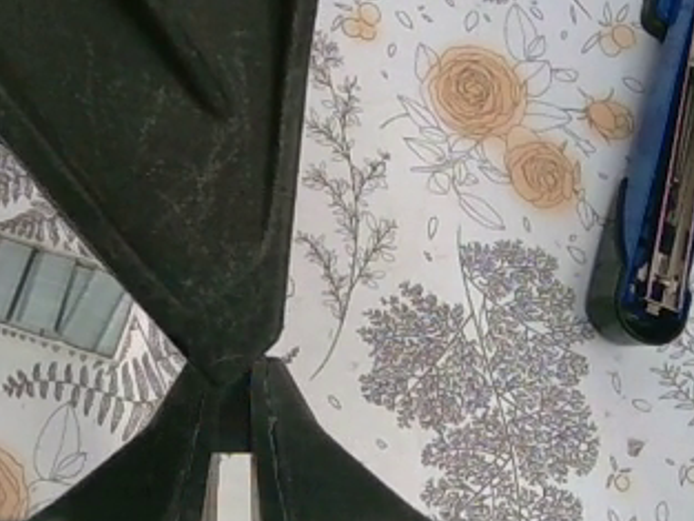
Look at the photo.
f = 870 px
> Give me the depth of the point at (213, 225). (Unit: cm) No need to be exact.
11 centimetres
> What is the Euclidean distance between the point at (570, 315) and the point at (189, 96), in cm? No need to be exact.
25 centimetres
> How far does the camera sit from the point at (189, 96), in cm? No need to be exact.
11 centimetres
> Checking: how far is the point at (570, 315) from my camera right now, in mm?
333 millimetres
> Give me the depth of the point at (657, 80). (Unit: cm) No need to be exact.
35 centimetres
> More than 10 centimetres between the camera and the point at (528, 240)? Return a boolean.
True
